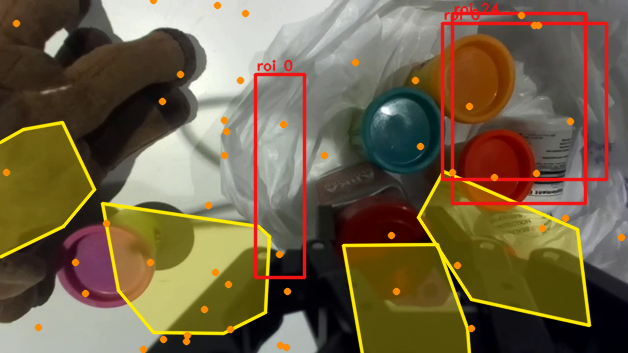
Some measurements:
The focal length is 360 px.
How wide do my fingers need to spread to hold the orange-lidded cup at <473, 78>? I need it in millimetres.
Just about 52 mm.
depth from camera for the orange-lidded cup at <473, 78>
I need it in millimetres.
It's about 215 mm away.
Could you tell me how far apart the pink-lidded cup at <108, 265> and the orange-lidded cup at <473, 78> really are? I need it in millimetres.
roughly 242 mm
